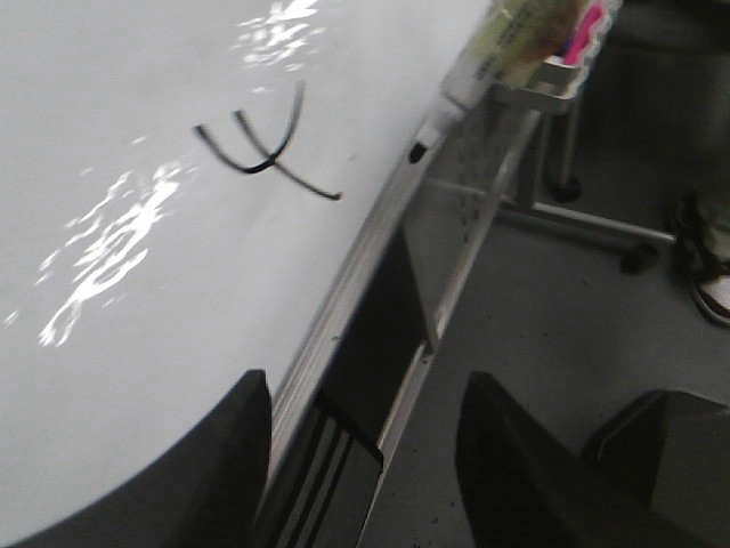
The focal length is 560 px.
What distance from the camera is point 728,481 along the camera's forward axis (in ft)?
2.065

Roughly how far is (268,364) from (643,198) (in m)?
1.165

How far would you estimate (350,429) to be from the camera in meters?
0.470

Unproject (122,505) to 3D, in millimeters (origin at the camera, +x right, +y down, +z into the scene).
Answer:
(-29, 30, 67)

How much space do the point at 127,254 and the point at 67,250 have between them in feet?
0.072

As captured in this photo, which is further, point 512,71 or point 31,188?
point 31,188

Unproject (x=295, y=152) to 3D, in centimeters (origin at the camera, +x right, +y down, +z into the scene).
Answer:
(-3.6, -5.1, 29.0)

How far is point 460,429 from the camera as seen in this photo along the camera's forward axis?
11.3 cm

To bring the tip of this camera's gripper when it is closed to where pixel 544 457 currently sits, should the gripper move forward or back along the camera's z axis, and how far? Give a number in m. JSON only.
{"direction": "back", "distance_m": 0.035}

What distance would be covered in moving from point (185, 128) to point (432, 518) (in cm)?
91.9

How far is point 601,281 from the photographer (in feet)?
3.797

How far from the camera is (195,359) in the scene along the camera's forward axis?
0.250 meters

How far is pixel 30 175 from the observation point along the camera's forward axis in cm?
22.0

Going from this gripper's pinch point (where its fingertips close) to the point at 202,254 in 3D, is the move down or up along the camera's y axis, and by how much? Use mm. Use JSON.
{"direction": "up", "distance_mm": 32}

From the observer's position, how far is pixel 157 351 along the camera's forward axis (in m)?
0.241

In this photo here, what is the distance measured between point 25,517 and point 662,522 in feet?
0.735

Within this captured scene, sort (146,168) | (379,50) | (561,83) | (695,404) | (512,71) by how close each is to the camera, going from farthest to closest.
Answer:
(695,404), (561,83), (379,50), (146,168), (512,71)

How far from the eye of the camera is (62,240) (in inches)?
8.84

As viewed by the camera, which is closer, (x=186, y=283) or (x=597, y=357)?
(x=186, y=283)

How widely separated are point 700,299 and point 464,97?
1095mm

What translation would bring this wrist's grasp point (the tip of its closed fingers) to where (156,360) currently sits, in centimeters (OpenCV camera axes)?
(-8.9, 1.3, 12.5)

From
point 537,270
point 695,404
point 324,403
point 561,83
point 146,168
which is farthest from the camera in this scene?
point 537,270

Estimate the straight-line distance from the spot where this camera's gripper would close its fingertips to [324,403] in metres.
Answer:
0.305

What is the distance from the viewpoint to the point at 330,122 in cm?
30.4

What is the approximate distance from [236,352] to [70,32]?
15.2 cm

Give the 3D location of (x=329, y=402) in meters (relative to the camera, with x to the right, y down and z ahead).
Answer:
(-0.027, 0.112, 0.417)

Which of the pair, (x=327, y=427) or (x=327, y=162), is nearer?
(x=327, y=162)
